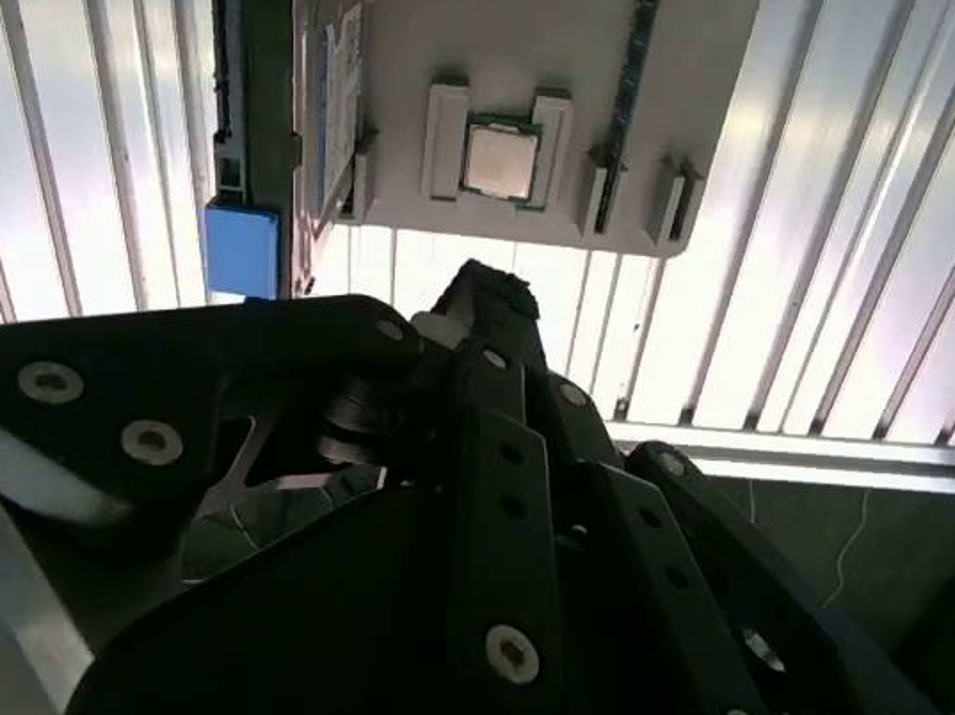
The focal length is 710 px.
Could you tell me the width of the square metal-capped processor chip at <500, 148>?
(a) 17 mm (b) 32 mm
b
